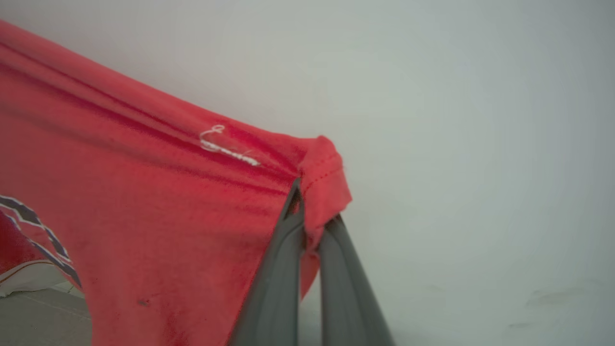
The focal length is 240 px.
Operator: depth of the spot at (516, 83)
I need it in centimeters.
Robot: about 23.6 centimeters
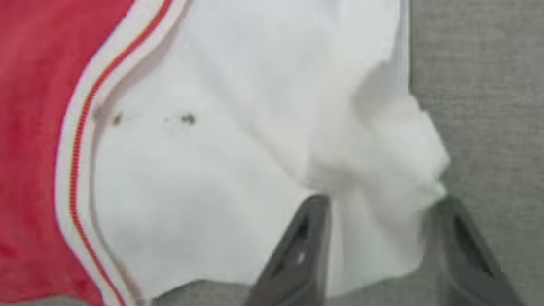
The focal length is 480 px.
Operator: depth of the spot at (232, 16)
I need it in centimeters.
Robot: about 16.3 centimeters
